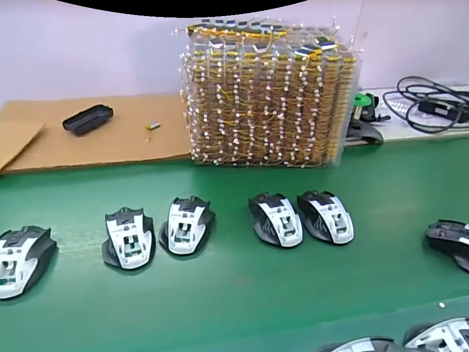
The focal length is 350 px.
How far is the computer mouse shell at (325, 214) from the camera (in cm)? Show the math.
Edges: (297, 196), (352, 240)
Real span ≈ 11.7 cm
Apparent span = √((352 - 297)² + (240 - 196)²) = 70 px
Depth = focal length × real span / apparent span = 350 × 11.7 / 70 = 58.5 cm
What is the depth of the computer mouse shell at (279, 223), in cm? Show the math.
Edges: (276, 193), (276, 245)
Real span ≈ 8.6 cm
Apparent span = 245 - 193 = 52 px
Depth = focal length × real span / apparent span = 350 × 8.6 / 52 = 57.9 cm
